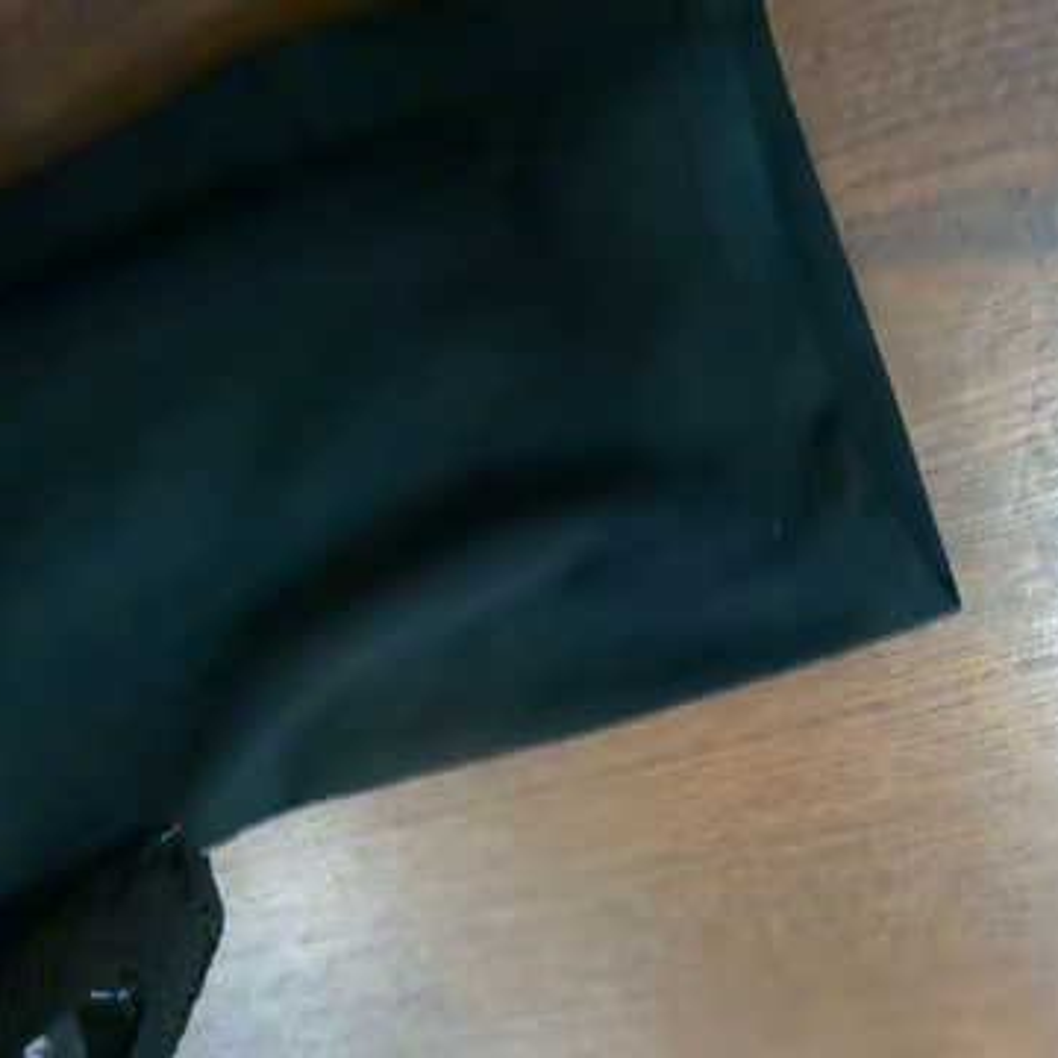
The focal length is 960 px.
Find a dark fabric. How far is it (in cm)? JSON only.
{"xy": [333, 454], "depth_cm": 16.9}
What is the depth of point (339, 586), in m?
0.179
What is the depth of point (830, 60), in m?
0.140
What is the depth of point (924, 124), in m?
0.143
